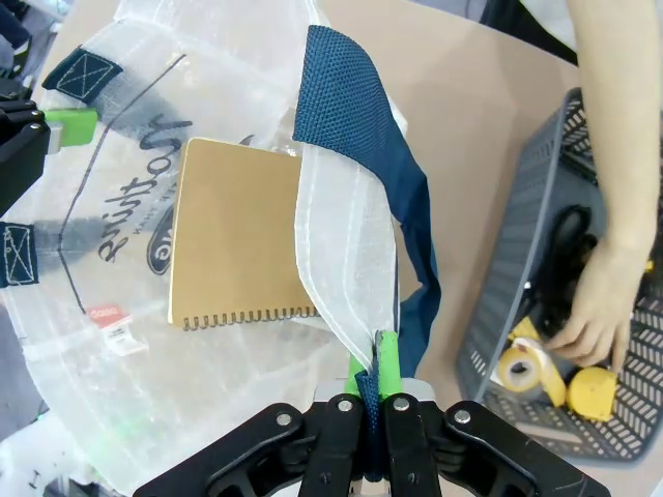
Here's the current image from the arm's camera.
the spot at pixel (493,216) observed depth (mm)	386
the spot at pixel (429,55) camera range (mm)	389
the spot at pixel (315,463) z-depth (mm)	75
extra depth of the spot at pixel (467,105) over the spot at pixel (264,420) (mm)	300
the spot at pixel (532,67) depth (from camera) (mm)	370
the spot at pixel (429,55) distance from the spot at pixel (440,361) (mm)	356
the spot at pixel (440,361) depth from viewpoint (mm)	392
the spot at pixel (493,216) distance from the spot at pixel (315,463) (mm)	372
